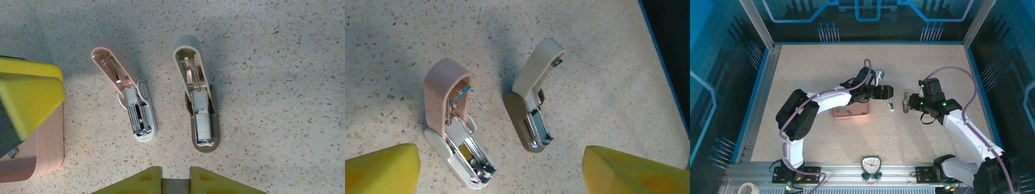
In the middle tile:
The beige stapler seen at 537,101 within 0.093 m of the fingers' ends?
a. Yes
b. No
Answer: b. No
